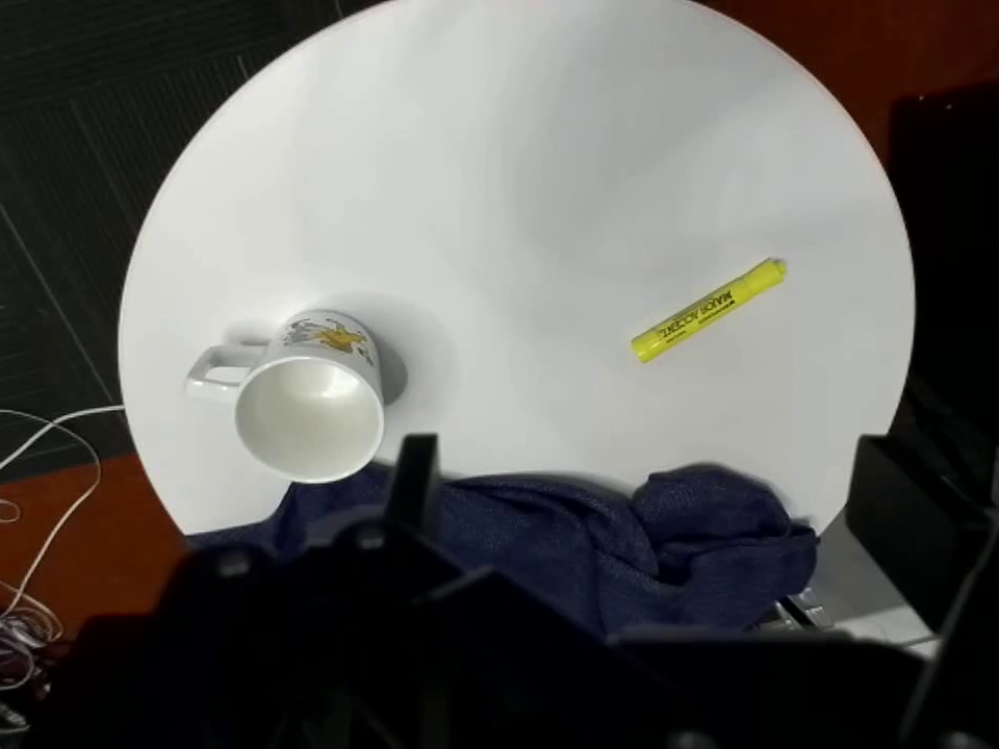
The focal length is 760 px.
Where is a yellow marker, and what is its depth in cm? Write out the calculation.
Pixel: (764, 277)
Opposite edges: (634, 353), (784, 264)
Size in the image = sqrt((784 - 634)^2 + (353 - 264)^2) = 174 px
Physical size ≈ 12.2 cm
Distance = focal length * physical size / size in the image = 760 * 12.2 / 174 = 53.3 cm
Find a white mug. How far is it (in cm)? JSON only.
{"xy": [306, 388], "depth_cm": 56.6}
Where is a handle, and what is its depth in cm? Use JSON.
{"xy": [231, 355], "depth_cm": 53.0}
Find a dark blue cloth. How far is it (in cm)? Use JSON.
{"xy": [689, 554], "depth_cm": 63.5}
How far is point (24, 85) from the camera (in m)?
1.064
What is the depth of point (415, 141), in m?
0.486
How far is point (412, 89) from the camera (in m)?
0.470
